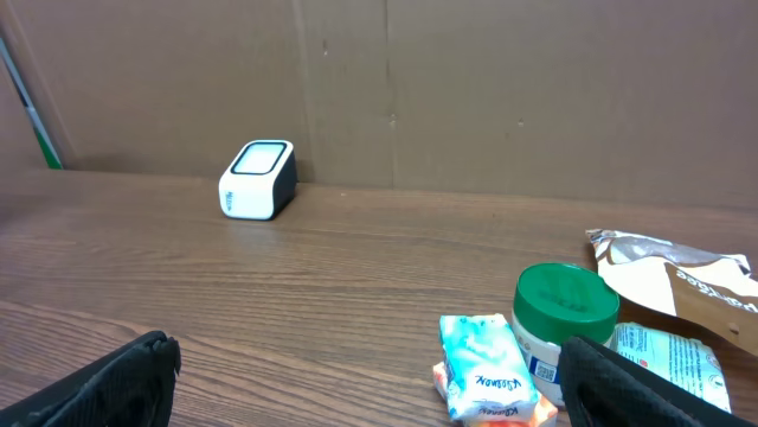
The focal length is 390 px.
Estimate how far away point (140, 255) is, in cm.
50.8
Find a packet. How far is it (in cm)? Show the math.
Position in the image: (490, 386)
Edges: (446, 372), (524, 363)
Span in pixels = sqrt((524 - 446)^2 + (372 - 363)^2) = 79 px
Real span: about 5.1 cm
Distance = focal length * real span / span in pixels = 390 * 5.1 / 79 = 25.2 cm
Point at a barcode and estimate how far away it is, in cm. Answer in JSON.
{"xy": [546, 373], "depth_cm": 26.1}
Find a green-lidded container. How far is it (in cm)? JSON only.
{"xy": [566, 304], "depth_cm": 25.7}
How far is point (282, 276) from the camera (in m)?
0.445
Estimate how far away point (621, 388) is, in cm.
7.2
